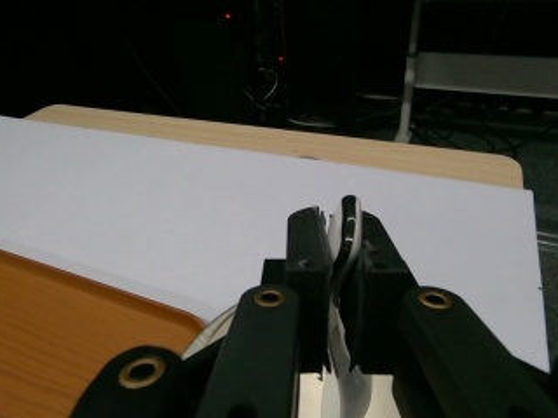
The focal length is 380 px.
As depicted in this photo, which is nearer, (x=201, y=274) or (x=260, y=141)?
(x=201, y=274)

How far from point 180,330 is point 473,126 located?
1.930 m

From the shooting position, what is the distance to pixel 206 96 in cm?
159.2

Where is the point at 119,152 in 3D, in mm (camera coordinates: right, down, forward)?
(-214, -76, 516)

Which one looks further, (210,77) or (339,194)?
(210,77)

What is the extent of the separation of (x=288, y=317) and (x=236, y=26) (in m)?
1.685

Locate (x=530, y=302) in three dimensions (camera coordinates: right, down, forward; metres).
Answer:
(0.188, 0.070, 0.274)

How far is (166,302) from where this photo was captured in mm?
312

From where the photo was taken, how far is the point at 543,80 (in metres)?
1.376

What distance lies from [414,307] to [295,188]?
345 mm

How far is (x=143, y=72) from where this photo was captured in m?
1.524

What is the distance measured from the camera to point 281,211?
1.255 feet

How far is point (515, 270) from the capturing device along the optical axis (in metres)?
0.296

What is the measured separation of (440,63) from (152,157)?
1380 mm

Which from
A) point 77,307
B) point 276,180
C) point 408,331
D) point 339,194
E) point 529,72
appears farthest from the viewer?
point 529,72

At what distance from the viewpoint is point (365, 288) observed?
74 mm

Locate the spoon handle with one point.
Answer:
(349, 218)

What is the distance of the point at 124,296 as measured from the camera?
0.308 meters
